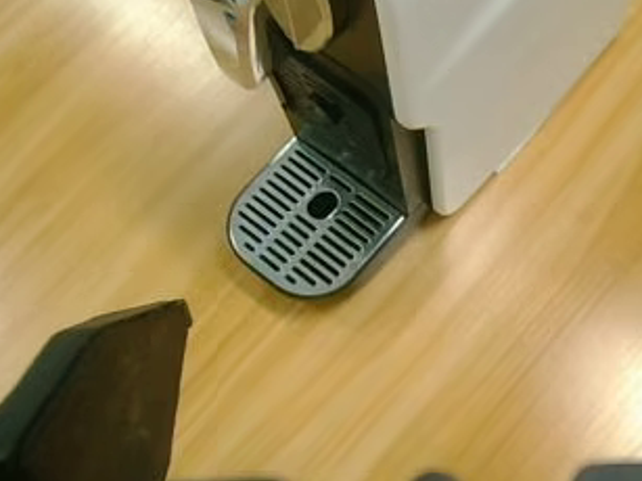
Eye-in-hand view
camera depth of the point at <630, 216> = 339 millimeters
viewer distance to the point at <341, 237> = 346 millimeters
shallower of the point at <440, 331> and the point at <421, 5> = the point at <421, 5>
